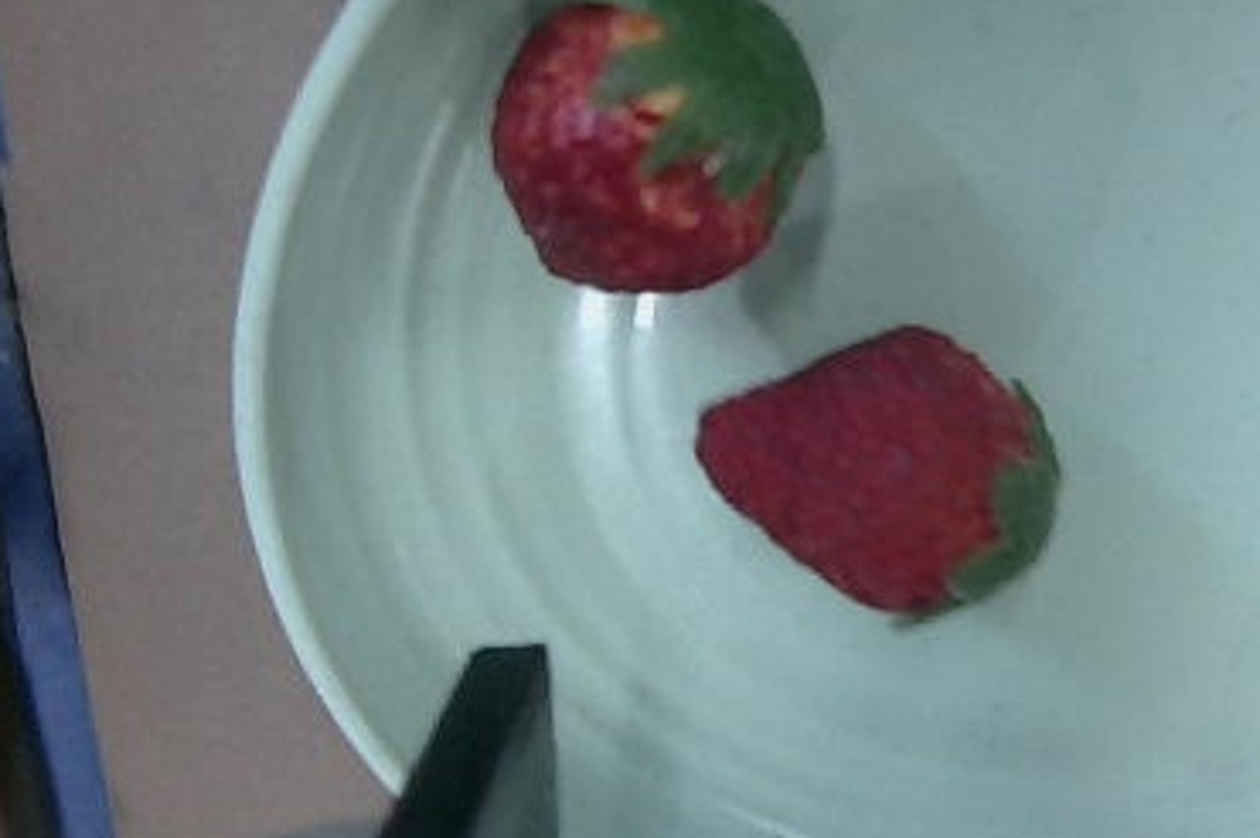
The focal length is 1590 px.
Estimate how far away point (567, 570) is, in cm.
19.6
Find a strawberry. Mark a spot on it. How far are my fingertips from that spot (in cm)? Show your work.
Where the fingertips would meet: pixel (945, 698), depth ≈ 15.9 cm
Strawberry: pixel (655, 114), depth ≈ 14.5 cm
Ahead = object depth − fingertip depth = 14.5 − 15.9 = -1.4 cm
Right of the fingertips ≈ -2.7 cm
Down from the fingertips ≈ -5.7 cm
Total distance = √(ahead² + right² + down²) = √((-1.4)² + (-2.7)² + (-5.7)²) = 6.5 cm
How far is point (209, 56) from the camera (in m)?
0.172
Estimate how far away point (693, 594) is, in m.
0.202
